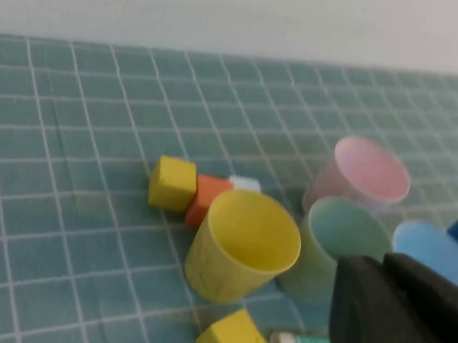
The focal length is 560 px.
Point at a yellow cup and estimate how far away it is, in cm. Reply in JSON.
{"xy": [247, 242], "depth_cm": 47.9}
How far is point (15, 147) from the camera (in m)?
0.50
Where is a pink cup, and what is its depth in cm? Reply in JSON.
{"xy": [363, 171], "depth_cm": 59.1}
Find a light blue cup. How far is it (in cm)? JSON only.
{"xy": [418, 239], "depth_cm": 50.6}
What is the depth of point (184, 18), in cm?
64.4
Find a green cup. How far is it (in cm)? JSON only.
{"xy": [339, 228], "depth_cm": 50.2}
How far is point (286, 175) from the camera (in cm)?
60.4
